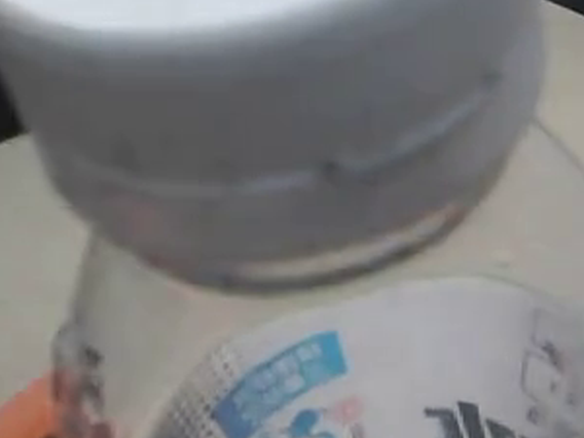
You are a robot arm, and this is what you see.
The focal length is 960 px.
How far does pixel [285, 32] lie from the point of view of this shot?
Answer:
The camera is separated from pixel [285, 32] by 61 mm.
Depth reading at pixel [567, 135]?
Answer:
From where the picture was taken, pixel [567, 135] is about 695 mm away.
So how far away from us is pixel [47, 279] in this picture?
Answer:
Relative to the camera, pixel [47, 279] sits at a depth of 699 mm.
Estimate the camera's range to pixel [129, 51].
Answer:
From where the picture was taken, pixel [129, 51] is about 62 mm away.
Estimate how far from the lens pixel [193, 57] is.
Answer:
The camera's distance to pixel [193, 57] comes out to 62 mm.
